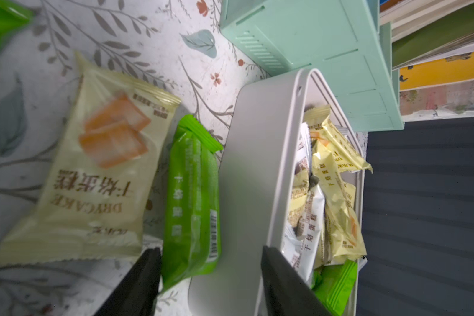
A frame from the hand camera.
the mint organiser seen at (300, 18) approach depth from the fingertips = 9 cm
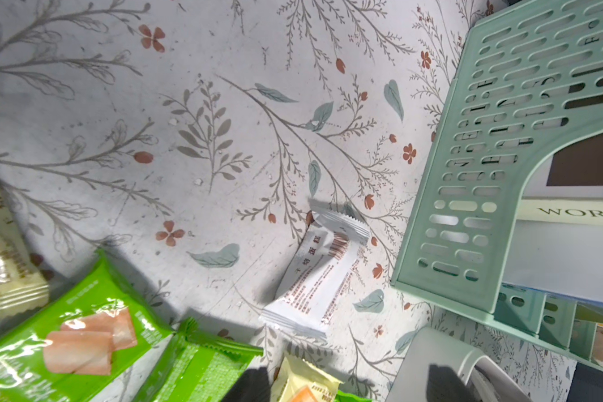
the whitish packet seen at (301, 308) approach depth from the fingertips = 8 cm
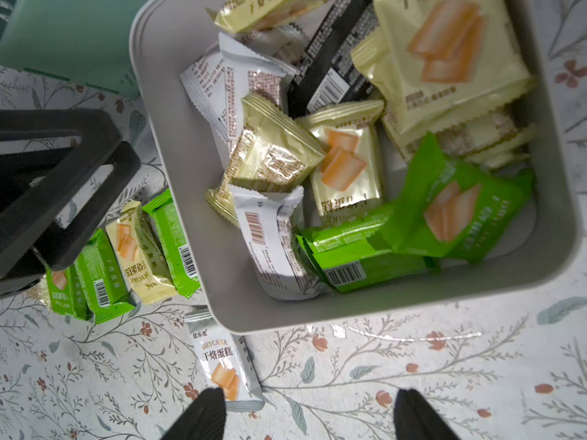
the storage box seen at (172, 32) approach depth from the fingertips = 15 cm
